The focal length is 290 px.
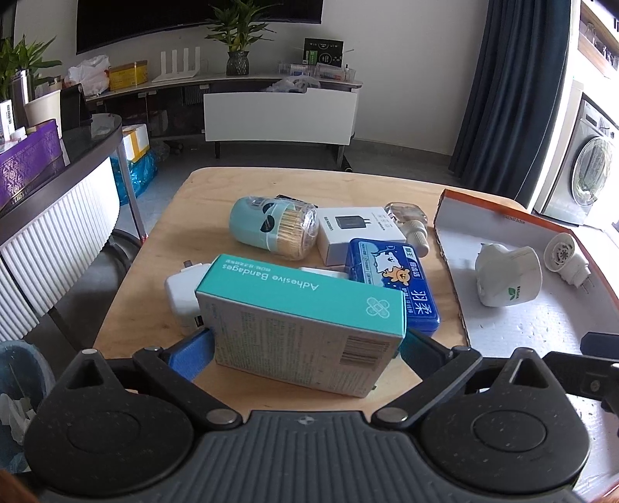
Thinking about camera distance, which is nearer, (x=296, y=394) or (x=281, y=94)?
(x=296, y=394)

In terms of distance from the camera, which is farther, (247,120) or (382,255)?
(247,120)

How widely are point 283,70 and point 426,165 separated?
958 mm

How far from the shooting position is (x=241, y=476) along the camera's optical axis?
0.139ft

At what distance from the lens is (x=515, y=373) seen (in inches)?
2.62

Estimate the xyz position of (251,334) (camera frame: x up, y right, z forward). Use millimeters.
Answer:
(-33, -26, 131)

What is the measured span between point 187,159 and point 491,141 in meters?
1.512

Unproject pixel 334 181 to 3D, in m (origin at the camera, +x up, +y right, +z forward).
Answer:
(0.113, 0.036, 0.382)

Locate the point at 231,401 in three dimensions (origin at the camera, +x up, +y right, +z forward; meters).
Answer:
(-0.080, -0.045, 0.152)

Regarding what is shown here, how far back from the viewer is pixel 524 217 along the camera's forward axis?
0.938 feet

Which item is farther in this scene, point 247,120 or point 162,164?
point 162,164

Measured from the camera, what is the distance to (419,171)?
1.430m

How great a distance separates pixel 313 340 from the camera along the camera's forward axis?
0.124 meters

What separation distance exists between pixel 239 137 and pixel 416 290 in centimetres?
106.0

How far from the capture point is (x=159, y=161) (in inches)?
48.97

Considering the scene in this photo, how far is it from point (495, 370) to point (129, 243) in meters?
0.965

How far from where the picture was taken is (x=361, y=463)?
1.74 inches

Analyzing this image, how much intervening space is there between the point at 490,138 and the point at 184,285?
1.454 m

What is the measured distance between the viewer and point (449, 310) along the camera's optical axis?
0.728 feet

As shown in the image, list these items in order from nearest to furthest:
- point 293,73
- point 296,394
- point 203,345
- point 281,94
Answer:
point 203,345, point 296,394, point 281,94, point 293,73

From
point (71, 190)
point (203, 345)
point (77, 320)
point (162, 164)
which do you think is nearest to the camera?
point (203, 345)

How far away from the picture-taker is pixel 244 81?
3.213ft

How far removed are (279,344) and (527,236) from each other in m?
0.348
